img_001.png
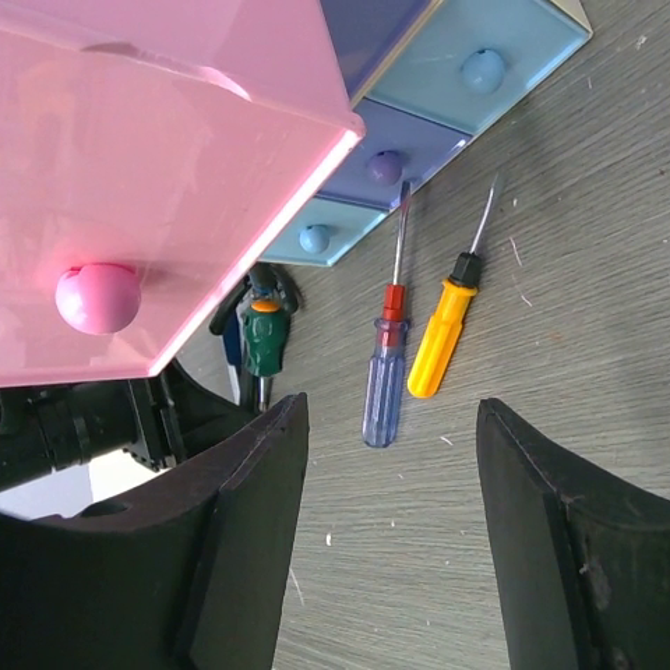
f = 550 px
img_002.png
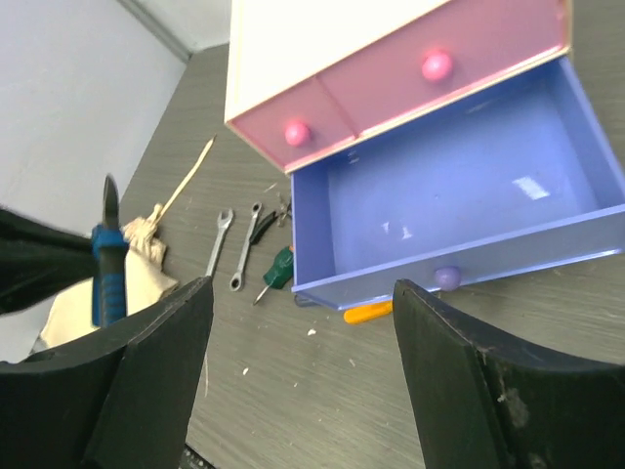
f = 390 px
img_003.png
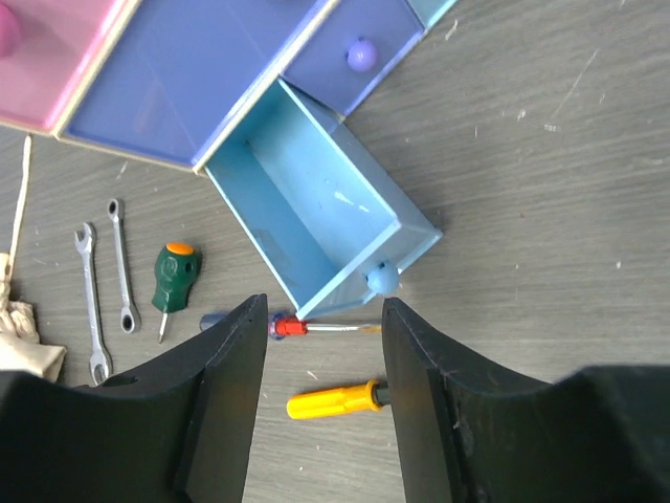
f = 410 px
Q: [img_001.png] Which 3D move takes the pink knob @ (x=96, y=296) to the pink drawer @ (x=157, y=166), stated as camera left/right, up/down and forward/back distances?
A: 2.5 cm to the right, 2.3 cm up and 2.4 cm back
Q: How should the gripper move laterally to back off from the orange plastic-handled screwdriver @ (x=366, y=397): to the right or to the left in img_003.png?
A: Left
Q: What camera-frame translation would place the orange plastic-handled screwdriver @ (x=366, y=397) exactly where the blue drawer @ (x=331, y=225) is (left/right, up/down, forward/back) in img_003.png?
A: 2.2 cm to the left, 11.2 cm up and 3.1 cm forward
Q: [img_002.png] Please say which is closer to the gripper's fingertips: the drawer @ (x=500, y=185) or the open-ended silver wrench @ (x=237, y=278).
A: The drawer
